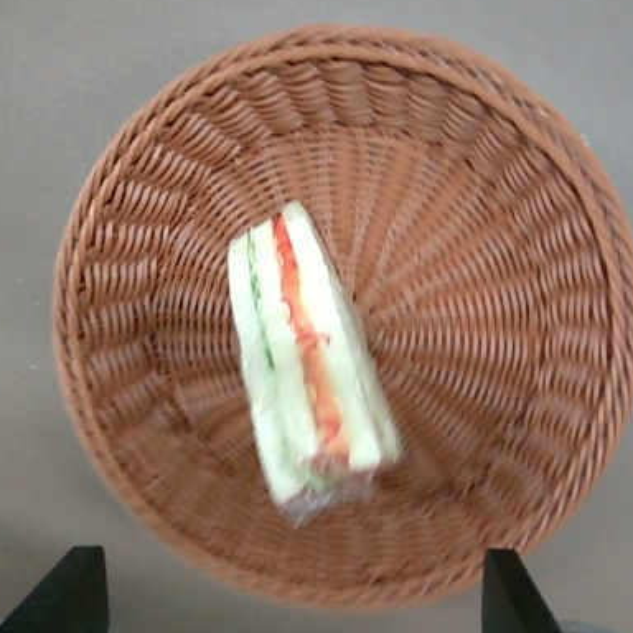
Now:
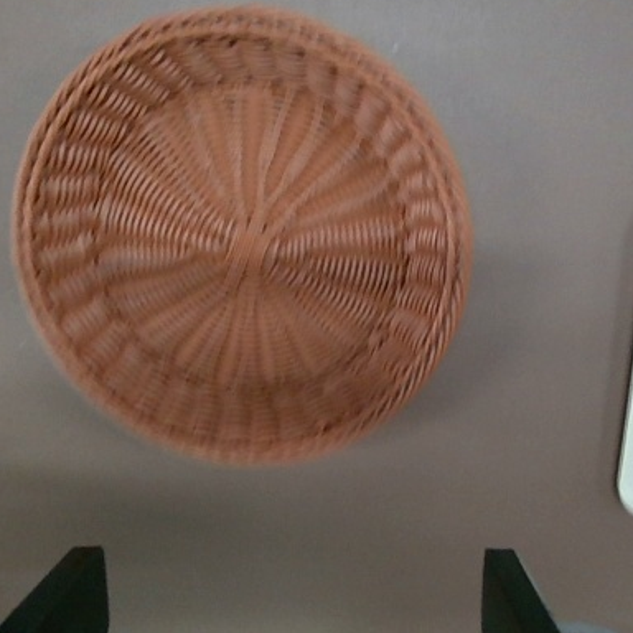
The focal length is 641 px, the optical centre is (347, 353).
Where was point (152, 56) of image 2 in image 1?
[301, 71]
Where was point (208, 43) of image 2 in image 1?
[373, 74]
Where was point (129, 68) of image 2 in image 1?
[270, 77]
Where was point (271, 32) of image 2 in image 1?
[456, 77]
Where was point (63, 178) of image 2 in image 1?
[147, 186]
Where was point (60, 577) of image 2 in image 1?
on the gripper
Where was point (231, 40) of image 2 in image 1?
[404, 76]
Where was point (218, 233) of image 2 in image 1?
hidden
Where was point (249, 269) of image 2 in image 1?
hidden
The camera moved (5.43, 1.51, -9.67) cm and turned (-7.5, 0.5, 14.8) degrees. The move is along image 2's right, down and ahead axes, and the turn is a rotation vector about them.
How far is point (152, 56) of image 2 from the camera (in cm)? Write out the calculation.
In image 1: (301, 71)
Lens distortion: small
With the camera's turn undone = (301, 71) rotated by (7.5, -0.5, -14.8) degrees = (205, -11)
Shift in y = -11 − 56 = -67 px
Pixels from centre = -11 − 353 = -364 px
Depth = (focal length × move down − pixels from centre × move ahead) ÷ shift = (641 × 1.51 − (-364) × (-9.67)) ÷ (-67) = (967.91 − 3519.88) ÷ (-67) = -2551.97 ÷ (-67) = 38.1 cm
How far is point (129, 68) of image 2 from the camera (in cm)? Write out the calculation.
In image 1: (270, 77)
Lens distortion: small
With the camera's turn undone = (270, 77) rotated by (7.5, -0.5, -14.8) degrees = (175, 4)
Shift in y = 4 − 68 = -64 px
Pixels from centre = 4 − 353 = -349 px
Depth = (focal length × move down − pixels from centre × move ahead) ÷ shift = (641 × 1.51 − (-349) × (-9.67)) ÷ (-64) = (967.91 − 3374.83) ÷ (-64) = -2406.92 ÷ (-64) = 37.6 cm
